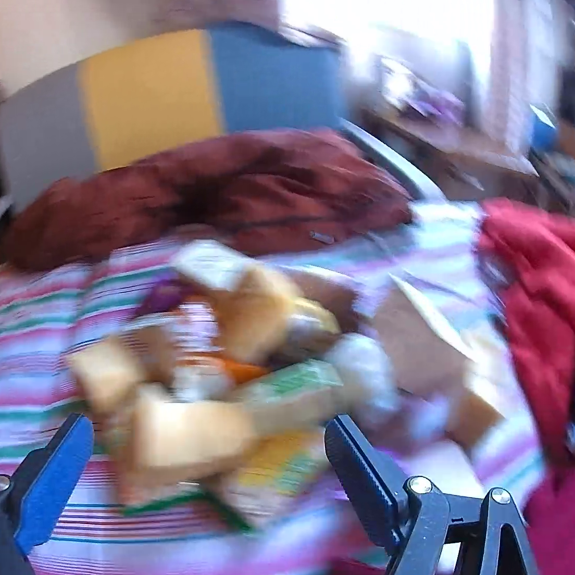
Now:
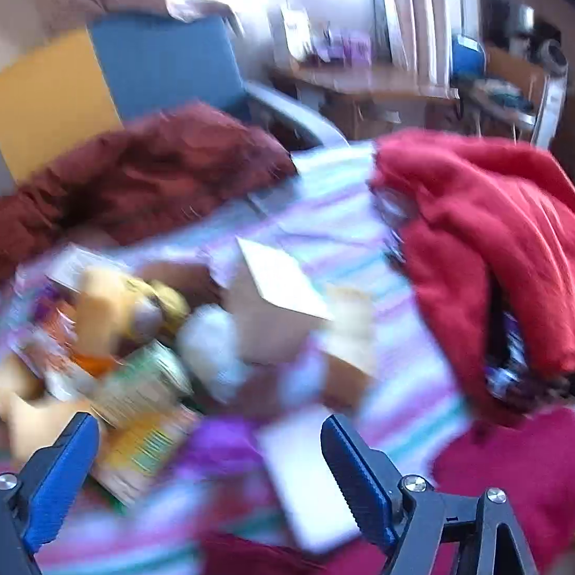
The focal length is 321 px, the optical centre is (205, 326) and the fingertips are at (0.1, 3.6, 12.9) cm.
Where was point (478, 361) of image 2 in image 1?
[564, 420]
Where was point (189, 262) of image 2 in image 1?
[341, 284]
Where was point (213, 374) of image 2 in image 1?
[367, 398]
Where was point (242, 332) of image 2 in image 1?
[393, 361]
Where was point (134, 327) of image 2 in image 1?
[288, 338]
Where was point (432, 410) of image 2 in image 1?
[522, 457]
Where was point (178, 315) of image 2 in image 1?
[326, 335]
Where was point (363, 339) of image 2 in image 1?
[498, 386]
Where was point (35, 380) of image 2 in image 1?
[146, 371]
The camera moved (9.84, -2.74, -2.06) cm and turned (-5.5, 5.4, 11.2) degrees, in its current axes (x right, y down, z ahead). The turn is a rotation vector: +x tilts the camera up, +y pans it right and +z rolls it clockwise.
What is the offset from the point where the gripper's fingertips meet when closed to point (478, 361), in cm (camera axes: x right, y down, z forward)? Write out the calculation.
In image 1: (564, 420)
Lens distortion: significant, but it mostly cancels in the depth
Corrected for the turn = (564, 420) rotated by (5.5, -5.4, -11.2) degrees = (506, 320)
Disparity in y = 320 - 361 = -41 px
Pixels from centre = 320 - 326 = -6 px
Depth = (focal length × move down - pixels from centre × move ahead) / disparity = (321 × (-2.74) - (-6) × (-2.06)) / (-41) = (-879.54 - 12.36) / (-41) = -891.9 / (-41) = 21.8 cm
Right of the camera ≈ 25.6 cm
Down from the camera ≈ 3.3 cm
From the fingertips = (right, down, depth) - fingertips = (25.6, 3.3, 21.8) - (0.1, 3.6, 12.9) = (25.5, -0.3, 8.9) cm
Would the fingertips close on that exact spot? no
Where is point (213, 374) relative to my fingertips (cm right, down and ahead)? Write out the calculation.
In image 1: (367, 398)
Lens distortion: too large to triangulate
Depth by eye ≈ 24.2 cm
Right of the camera = (x - centre x) × depth / focal length = (213 - 205) × 24.2 / 321 = 0.6 cm
Down from the camera = (y - centre y) × depth / focal length = (374 - 326) × 24.2 / 321 = 3.6 cm
From the fingertips = (right, down, depth) - fingertips = (0.6, 3.6, 24.2) - (0.1, 3.6, 12.9) = (0.5, 0.0, 11.3) cm
Would the fingertips close on that exact spot? no
